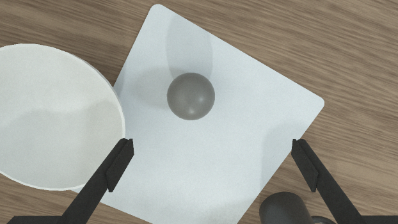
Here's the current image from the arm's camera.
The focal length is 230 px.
What two moves in the plane at right angles to the fingers would put the TCP in line with the mug near column 291, row 217 (centimeters)? Reply in plain English.

Move the gripper 10.3 cm right and 17.3 cm down.

Q: fingertip offset to the ball near column 191, row 96 in gripper frame (centimeters)? Reply in plain English.

2.4 cm left, 0.4 cm up and 9.3 cm forward in the hand's frame.

sideways move needed to align with the bowl near column 40, row 115 (centimeters)? Reply in plain English.

My estimate is 22.5 cm left.

